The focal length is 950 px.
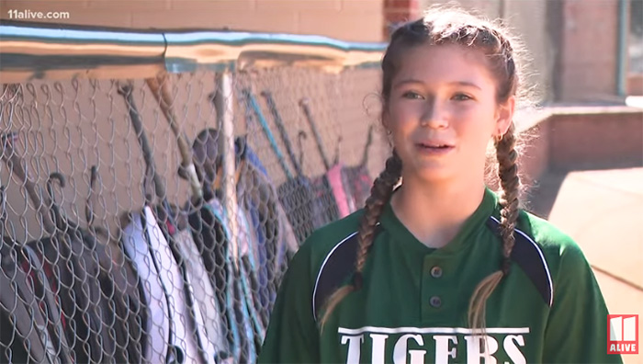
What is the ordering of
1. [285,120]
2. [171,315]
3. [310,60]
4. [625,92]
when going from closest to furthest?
[171,315] < [310,60] < [285,120] < [625,92]

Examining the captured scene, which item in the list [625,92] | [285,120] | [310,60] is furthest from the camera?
[625,92]

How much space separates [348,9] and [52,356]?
14.3 feet

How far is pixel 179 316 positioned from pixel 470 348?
1491 millimetres

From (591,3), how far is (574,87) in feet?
4.32

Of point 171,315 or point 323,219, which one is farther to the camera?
point 323,219

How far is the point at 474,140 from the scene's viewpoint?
1.91m

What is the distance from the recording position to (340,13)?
6.53 meters

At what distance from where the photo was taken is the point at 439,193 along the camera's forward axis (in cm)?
194

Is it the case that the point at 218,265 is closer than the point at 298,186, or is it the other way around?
the point at 218,265

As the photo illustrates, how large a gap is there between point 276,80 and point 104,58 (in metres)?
2.93

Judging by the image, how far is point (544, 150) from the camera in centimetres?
1016

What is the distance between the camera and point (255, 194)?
4.09 meters

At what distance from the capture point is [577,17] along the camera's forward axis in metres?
14.6

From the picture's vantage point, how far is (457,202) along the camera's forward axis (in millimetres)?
1951

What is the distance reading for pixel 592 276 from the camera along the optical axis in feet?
6.03

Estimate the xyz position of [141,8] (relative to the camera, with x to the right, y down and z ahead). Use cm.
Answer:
(-94, -91, 499)

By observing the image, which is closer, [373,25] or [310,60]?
[310,60]

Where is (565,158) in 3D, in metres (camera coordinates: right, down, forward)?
(2.77, -0.27, 10.77)

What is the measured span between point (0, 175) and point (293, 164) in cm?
185

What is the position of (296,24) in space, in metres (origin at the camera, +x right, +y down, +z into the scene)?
(-0.16, -1.01, 6.09)

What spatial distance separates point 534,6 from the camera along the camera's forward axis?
13.4m

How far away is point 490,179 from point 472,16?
432mm
